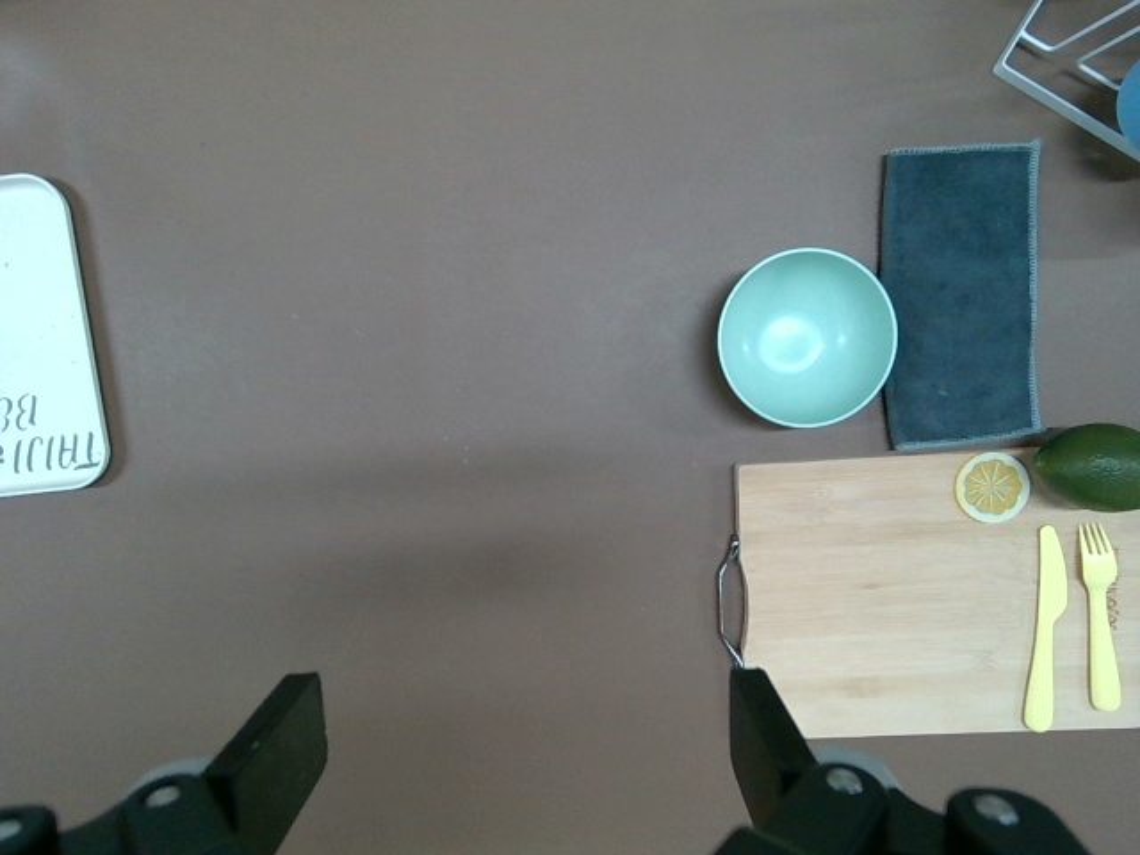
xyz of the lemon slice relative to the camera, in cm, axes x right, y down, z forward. (33.9, 4.5, 55.6)
